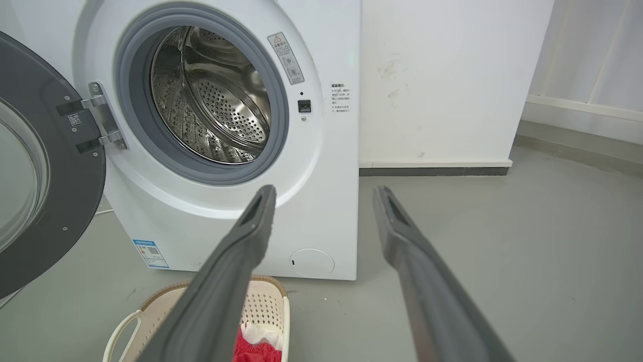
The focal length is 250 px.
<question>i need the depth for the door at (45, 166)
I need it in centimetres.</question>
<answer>40.9 cm</answer>
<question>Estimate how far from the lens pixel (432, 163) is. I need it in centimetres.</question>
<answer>107.8 cm</answer>
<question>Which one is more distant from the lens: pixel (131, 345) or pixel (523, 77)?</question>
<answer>pixel (523, 77)</answer>
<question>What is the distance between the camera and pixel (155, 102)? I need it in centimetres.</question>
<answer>54.2 cm</answer>
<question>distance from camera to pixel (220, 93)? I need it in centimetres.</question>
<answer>83.1 cm</answer>
